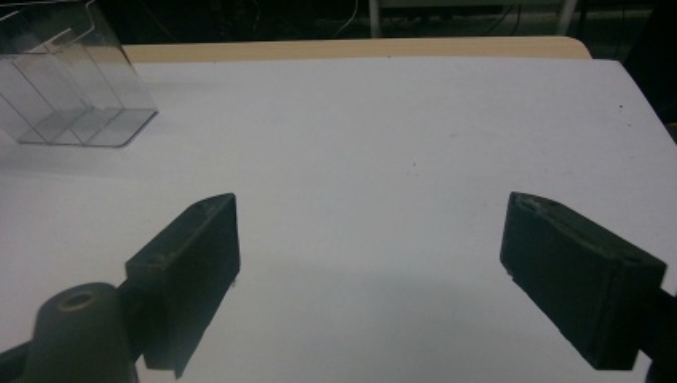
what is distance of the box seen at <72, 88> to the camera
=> 269 mm
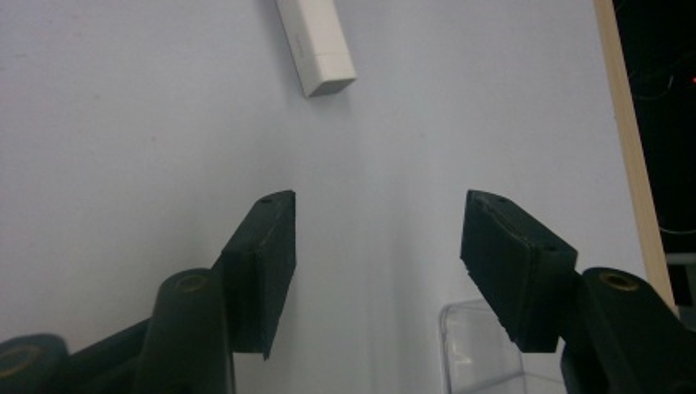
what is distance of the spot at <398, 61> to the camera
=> 198 mm
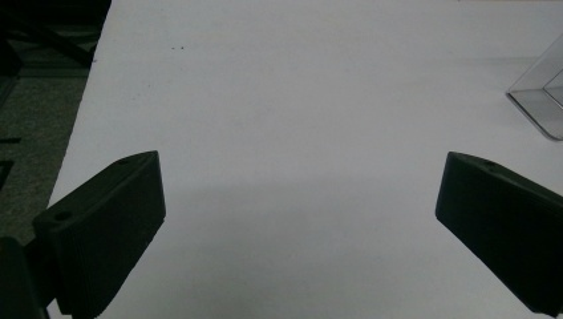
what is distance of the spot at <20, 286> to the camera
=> 46 mm
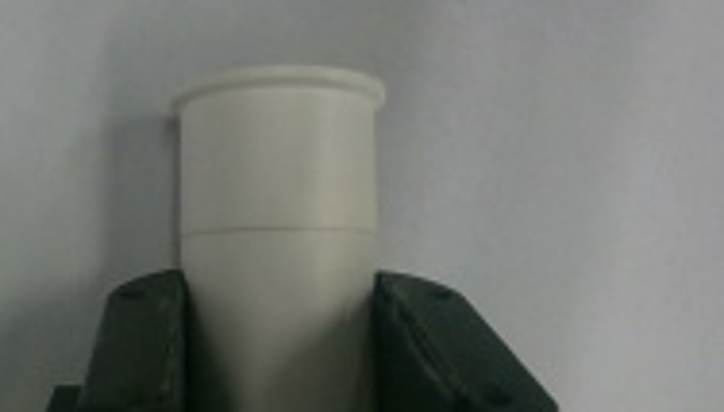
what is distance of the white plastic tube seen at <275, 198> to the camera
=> 85 mm
